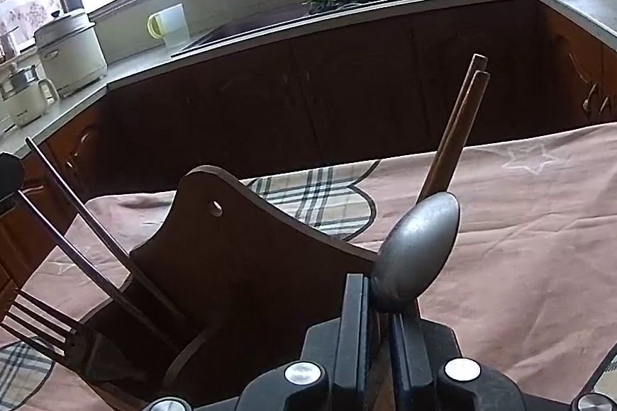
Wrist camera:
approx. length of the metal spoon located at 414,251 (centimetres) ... 3
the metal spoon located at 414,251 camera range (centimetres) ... 11
